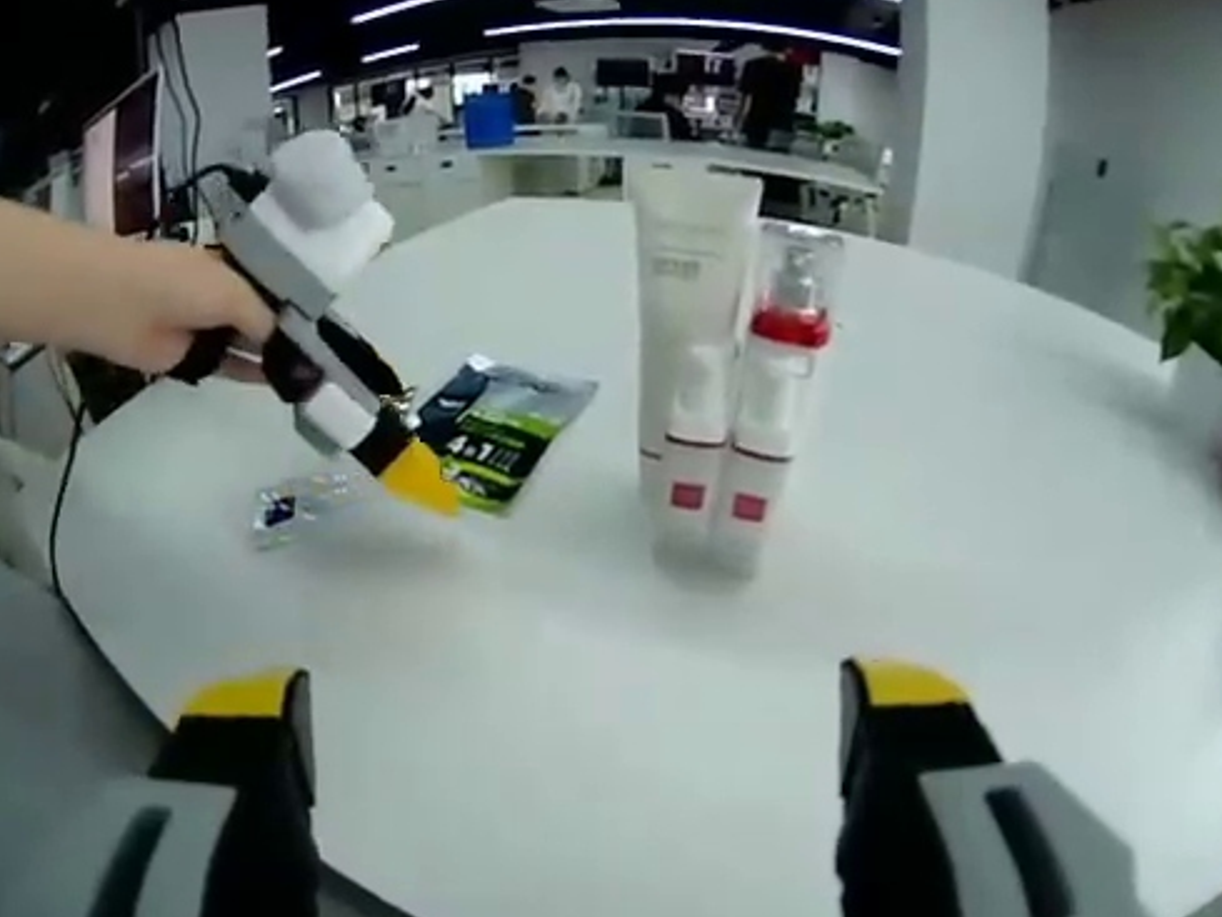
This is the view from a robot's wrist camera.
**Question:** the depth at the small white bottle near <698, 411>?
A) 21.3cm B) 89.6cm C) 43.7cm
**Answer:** A

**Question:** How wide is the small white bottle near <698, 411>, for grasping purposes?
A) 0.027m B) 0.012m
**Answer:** A

